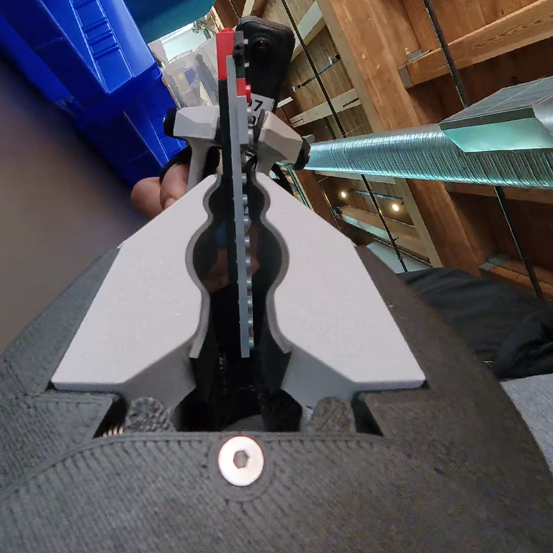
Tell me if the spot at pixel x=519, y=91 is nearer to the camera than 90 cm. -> No
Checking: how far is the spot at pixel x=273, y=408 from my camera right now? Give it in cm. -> 27.0 cm
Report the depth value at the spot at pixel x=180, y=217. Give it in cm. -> 10.3 cm
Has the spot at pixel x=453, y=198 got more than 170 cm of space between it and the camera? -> Yes
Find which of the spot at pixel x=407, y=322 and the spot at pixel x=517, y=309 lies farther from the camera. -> The spot at pixel x=517, y=309
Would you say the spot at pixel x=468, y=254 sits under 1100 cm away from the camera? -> Yes
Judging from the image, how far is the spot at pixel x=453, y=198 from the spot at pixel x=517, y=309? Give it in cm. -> 430.8 cm
